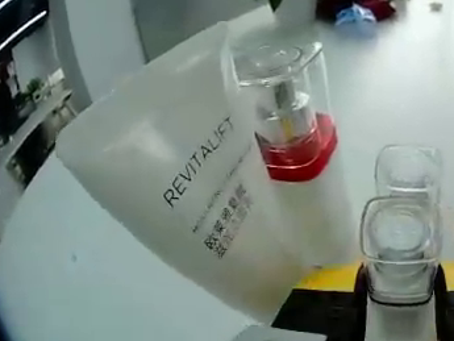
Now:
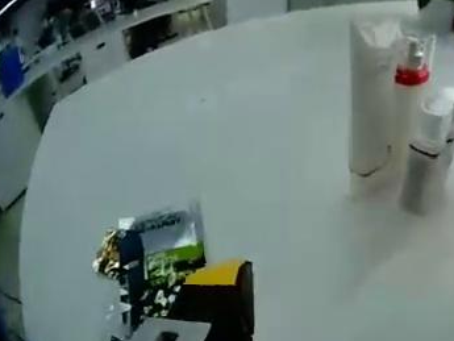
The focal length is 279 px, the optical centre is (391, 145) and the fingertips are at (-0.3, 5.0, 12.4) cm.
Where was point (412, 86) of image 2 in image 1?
[312, 178]
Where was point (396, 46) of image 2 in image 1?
[244, 99]
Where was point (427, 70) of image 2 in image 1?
[328, 129]
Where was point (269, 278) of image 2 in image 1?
out of view
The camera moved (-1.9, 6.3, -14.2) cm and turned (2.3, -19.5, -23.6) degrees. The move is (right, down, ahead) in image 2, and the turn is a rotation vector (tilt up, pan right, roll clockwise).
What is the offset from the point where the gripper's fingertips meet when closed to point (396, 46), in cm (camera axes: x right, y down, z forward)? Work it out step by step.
Same point in image 1: (244, 99)
Lens distortion: noticeable, but triangulation still works here
Corrected for the turn = (244, 99) rotated by (-2.3, 19.5, 23.6) degrees = (373, 83)
Shift in y = 83 − 46 = 37 px
Pixels from centre = 83 − 145 = -62 px
Depth = (focal length × move down − pixels from centre × move ahead) ÷ shift = (279 × 6.3 − (-62) × (-14.2)) ÷ 37 = (1757.7 − 880.4) ÷ 37 = 877.3 ÷ 37 = 23.7 cm
Right of the camera ≈ 0.4 cm
Down from the camera ≈ -8.8 cm
From the fingertips = (right, down, depth) − fingertips = (0.4, -8.8, 23.7) − (-0.3, 5.0, 12.4) = (0.7, -13.8, 11.3) cm
Would the fingertips close on that exact spot? no
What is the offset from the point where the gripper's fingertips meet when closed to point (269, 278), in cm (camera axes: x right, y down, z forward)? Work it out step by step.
Same point in image 1: out of view, so can't triangulate
Estimated depth ≈ 20.8 cm
Right of the camera ≈ -10.8 cm
Down from the camera ≈ 11.7 cm
From the fingertips = (right, down, depth) − fingertips = (-10.8, 11.7, 20.8) − (-0.3, 5.0, 12.4) = (-10.5, 6.7, 8.4) cm
Would the fingertips close on that exact spot? no
